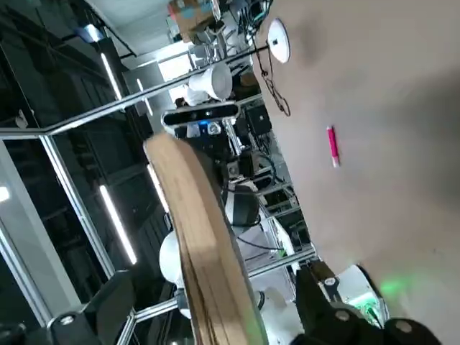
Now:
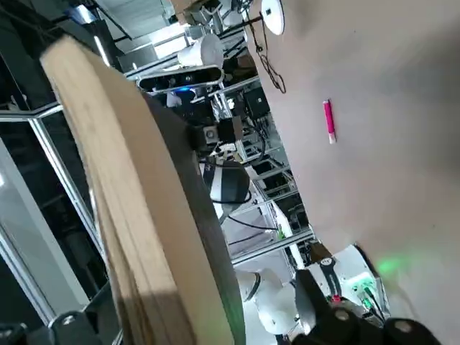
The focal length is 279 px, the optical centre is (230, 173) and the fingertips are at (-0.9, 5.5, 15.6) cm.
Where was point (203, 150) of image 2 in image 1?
[225, 182]
